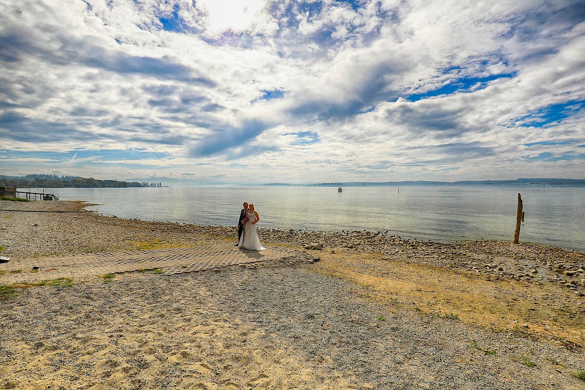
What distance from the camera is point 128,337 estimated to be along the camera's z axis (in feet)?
19.4

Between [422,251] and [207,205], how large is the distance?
56.1 m

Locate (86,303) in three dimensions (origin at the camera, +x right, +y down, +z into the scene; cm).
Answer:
(-555, 292, 754)

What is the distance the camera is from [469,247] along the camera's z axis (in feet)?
73.9

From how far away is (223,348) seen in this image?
571cm

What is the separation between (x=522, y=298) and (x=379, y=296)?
5.91 metres

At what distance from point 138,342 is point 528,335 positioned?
931 centimetres

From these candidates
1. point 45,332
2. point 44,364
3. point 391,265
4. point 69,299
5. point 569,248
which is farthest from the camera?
point 569,248

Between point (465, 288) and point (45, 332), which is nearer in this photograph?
point (45, 332)

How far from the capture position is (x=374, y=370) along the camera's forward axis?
17.3ft

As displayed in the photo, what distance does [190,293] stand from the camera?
8.76 meters

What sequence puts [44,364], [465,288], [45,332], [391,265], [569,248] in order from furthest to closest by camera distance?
1. [569,248]
2. [391,265]
3. [465,288]
4. [45,332]
5. [44,364]

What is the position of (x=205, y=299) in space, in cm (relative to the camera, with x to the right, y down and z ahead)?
(-261, 311, 835)

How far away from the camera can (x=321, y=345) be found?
605cm

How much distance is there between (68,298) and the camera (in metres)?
7.78

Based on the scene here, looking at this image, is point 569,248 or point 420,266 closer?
point 420,266

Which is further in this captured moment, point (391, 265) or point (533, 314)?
point (391, 265)

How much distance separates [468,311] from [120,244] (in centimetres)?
1896

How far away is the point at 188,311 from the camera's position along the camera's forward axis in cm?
740

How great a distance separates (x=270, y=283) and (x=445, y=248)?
17175 mm

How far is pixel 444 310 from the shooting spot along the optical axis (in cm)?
857

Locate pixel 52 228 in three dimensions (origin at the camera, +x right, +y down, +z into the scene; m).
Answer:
(-19.99, 2.83, 23.27)

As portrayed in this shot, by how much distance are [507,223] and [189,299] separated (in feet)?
142
